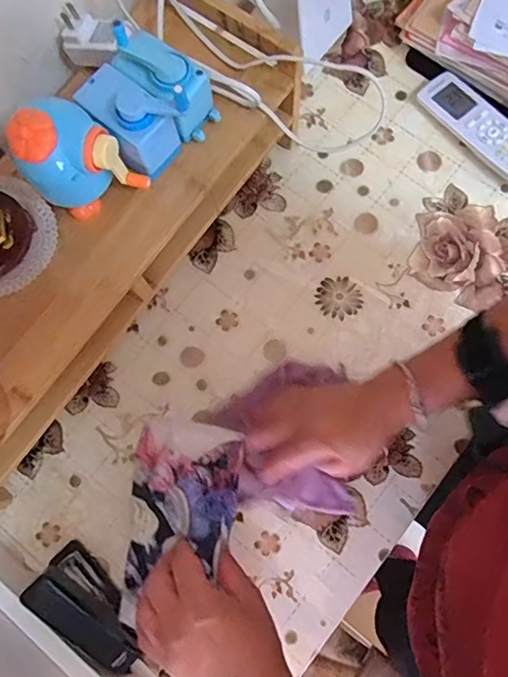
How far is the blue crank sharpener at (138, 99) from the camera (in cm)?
44.6
